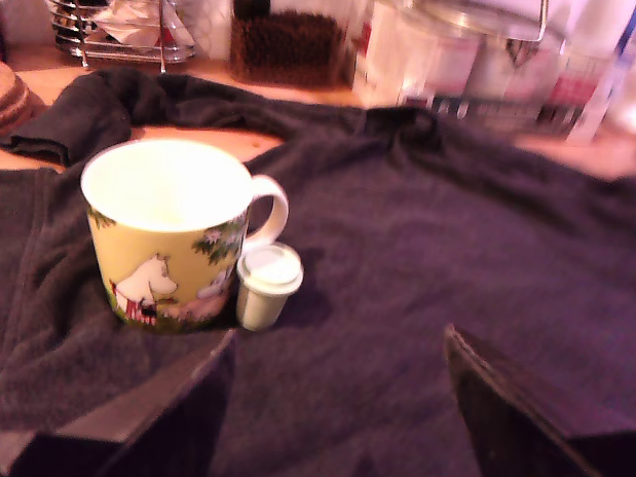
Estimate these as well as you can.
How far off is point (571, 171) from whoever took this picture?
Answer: 47.8 cm
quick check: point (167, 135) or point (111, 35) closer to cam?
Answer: point (167, 135)
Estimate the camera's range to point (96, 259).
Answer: 27.7 cm
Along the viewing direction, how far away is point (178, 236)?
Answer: 21.6 cm
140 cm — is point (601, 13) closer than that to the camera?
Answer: yep
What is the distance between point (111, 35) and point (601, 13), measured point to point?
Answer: 68.1 cm
